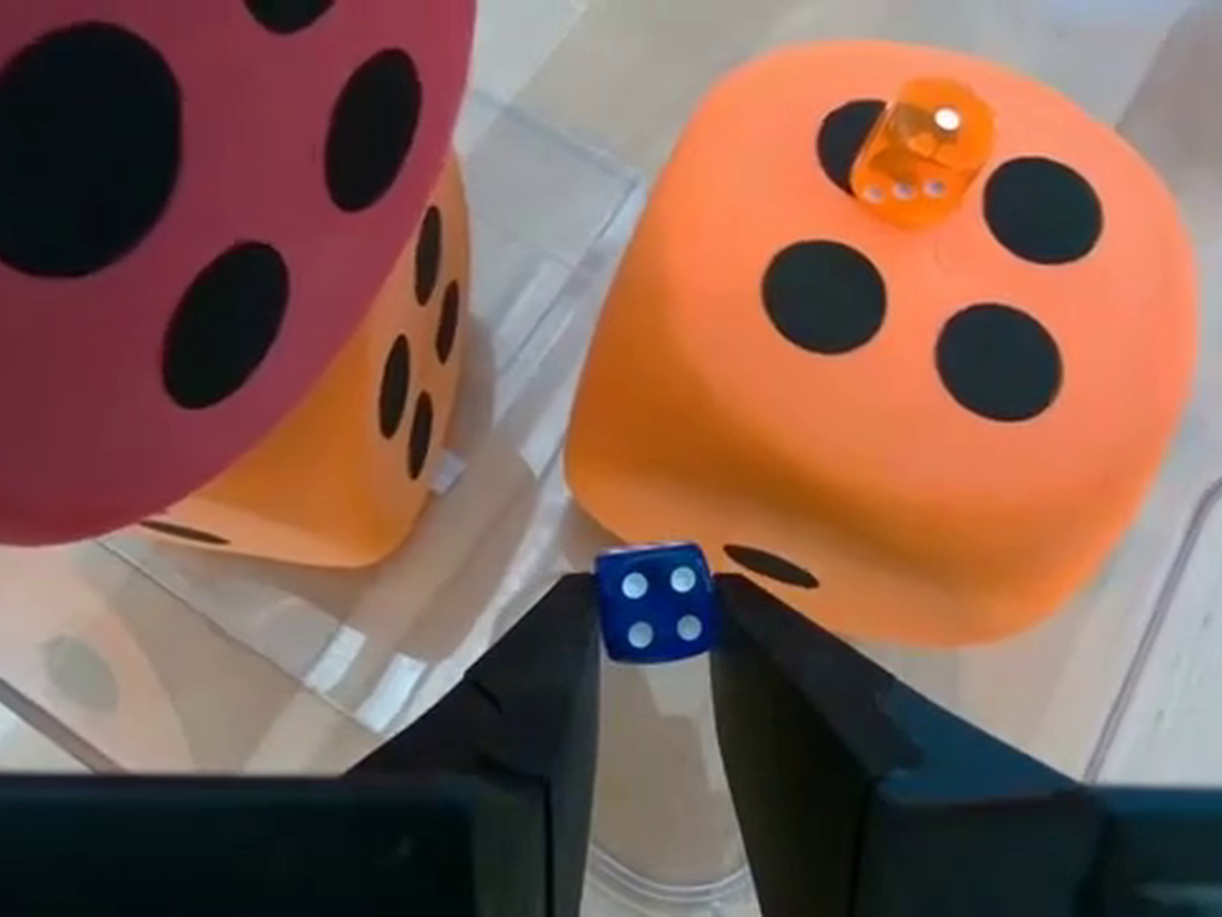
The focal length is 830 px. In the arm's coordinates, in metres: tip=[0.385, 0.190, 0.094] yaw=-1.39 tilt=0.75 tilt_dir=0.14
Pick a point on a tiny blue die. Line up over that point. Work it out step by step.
Tiny blue die: at (655, 607)
Spot straight below the gripper: (643, 610)
Gap right in the picture ≈ 0.001 m
Gap up in the picture ≈ -0.002 m
Picture right, in the arm's axes = (cos(yaw), sin(yaw)) = (cos(-1.39), sin(-1.39)) = (0.180, -0.984)
Picture up, in the arm's axes = (-sin(yaw), cos(yaw)) = (0.984, 0.180)
Move = gap right * picture right + gap up * picture up = 0.001 * (0.180, -0.984) + (-0.002) * (0.984, 0.180) = (-0.002, -0.001) m
New position = tip + move = (0.385, 0.190) + (-0.002, -0.001) = (0.383, 0.189) m
Distance to move = sqrt((-0.002)^2 + (-0.001)^2) = 0.002 m
Already lined up (within 0.02 m)? 0.002 < 0.02, so yes
